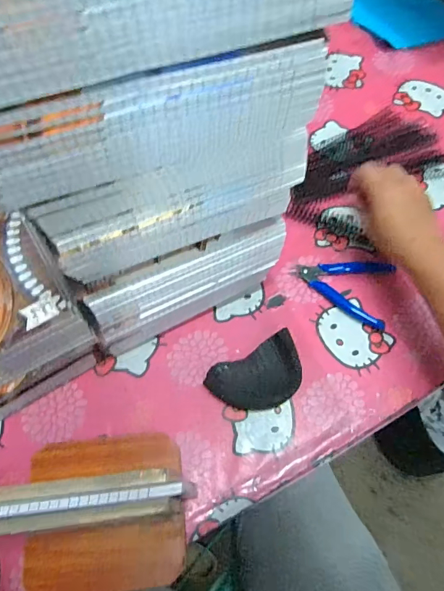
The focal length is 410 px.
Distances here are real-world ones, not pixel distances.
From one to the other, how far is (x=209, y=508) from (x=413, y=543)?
97.6 centimetres

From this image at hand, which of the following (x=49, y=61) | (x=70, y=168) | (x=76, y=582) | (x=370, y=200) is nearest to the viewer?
(x=49, y=61)

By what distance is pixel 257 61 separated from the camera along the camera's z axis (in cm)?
23.0

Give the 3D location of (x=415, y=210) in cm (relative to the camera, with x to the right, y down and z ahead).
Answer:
(18.9, -8.2, 40.6)

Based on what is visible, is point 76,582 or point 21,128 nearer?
point 21,128

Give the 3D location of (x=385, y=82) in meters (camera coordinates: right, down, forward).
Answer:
(0.251, -0.325, 0.655)

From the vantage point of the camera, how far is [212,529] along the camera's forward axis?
1.252 ft

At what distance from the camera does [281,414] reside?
16.95 inches

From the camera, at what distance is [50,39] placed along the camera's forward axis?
0.620ft

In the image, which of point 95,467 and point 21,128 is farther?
point 95,467

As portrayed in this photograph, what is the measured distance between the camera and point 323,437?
423 millimetres

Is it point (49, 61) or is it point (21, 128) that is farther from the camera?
point (21, 128)

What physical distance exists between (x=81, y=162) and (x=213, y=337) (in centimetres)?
27.0

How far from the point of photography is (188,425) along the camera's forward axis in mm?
428

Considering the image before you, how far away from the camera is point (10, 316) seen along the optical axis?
14.46 inches

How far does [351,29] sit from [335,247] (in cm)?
41.8

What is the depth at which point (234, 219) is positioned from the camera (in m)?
0.371

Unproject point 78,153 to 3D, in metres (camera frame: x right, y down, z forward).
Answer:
(-0.079, -0.077, 0.235)

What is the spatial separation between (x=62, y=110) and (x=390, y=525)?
4.267ft

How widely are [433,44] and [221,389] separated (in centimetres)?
66.6

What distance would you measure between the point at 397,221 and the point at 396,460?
3.205 ft

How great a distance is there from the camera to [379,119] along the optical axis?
1.990 ft

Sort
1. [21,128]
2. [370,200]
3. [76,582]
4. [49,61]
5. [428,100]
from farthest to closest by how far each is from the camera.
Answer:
[428,100] > [370,200] > [76,582] > [21,128] > [49,61]
